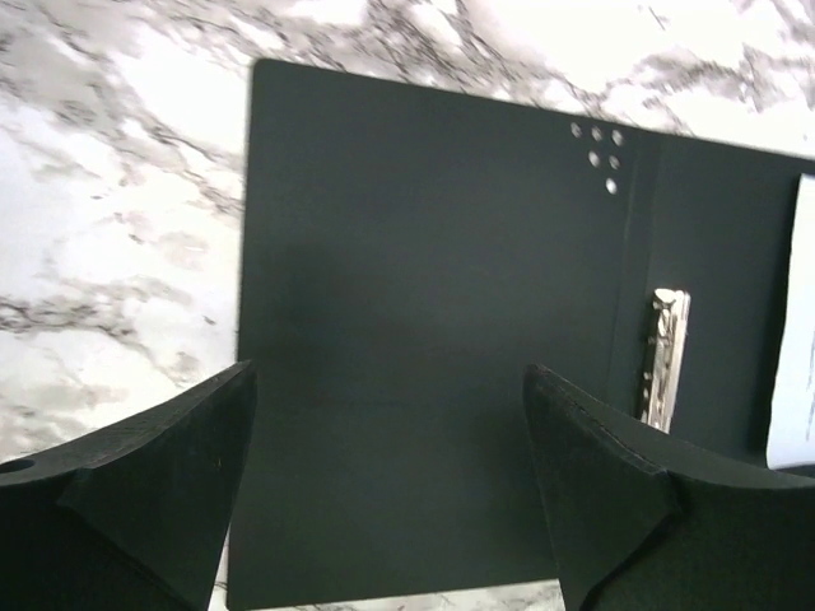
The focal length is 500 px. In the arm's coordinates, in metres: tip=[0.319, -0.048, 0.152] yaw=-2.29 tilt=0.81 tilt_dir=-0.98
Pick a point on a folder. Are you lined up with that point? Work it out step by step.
Folder: pixel (446, 241)
Where the gripper would land if lowered straight down: (334, 322)
Error right in the image ≈ 0.065 m
Error up in the image ≈ 0.047 m
Image right, in the arm's axes = (cos(yaw), sin(yaw)) = (cos(-2.29), sin(-2.29)) = (-0.659, -0.752)
Image up, in the arm's axes = (-sin(yaw), cos(yaw)) = (0.752, -0.659)
Move = error right × image right + error up × image up = 0.065 × (-0.659, -0.752) + 0.047 × (0.752, -0.659) = (-0.007, -0.080) m
New position = tip + move = (0.319, -0.048) + (-0.007, -0.080) = (0.312, -0.128) m
Length of the move = √((-0.007)² + (-0.080)²) = 0.080 m
Lined up (within 0.02 m)? 0.080 ≥ 0.02, so no
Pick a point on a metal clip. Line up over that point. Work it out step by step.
Metal clip: pixel (671, 304)
Where the gripper would land if lowered straight down: (334, 322)
Error right in the image ≈ 0.222 m
Error up in the image ≈ 0.007 m
Image right, in the arm's axes = (cos(yaw), sin(yaw)) = (cos(-2.29), sin(-2.29)) = (-0.659, -0.752)
Image up, in the arm's axes = (-sin(yaw), cos(yaw)) = (0.752, -0.659)
Move = error right × image right + error up × image up = 0.222 × (-0.659, -0.752) + 0.007 × (0.752, -0.659) = (-0.141, -0.172) m
New position = tip + move = (0.319, -0.048) + (-0.141, -0.172) = (0.178, -0.220) m
Length of the move = √((-0.141)² + (-0.172)²) = 0.222 m
Lined up before the move (within 0.02 m)? 0.222 ≥ 0.02, so no
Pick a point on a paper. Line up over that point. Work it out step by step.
Paper: pixel (791, 442)
Where the gripper would land if lowered straight down: (334, 322)
Error right in the image ≈ 0.350 m
Error up in the image ≈ -0.103 m
Image right, in the arm's axes = (cos(yaw), sin(yaw)) = (cos(-2.29), sin(-2.29)) = (-0.659, -0.752)
Image up, in the arm's axes = (-sin(yaw), cos(yaw)) = (0.752, -0.659)
Move = error right × image right + error up × image up = 0.350 × (-0.659, -0.752) + (-0.103) × (0.752, -0.659) = (-0.308, -0.195) m
New position = tip + move = (0.319, -0.048) + (-0.308, -0.195) = (0.011, -0.243) m
Length of the move = √((-0.308)² + (-0.195)²) = 0.365 m
Lined up before the move (within 0.02 m)? 0.365 ≥ 0.02, so no
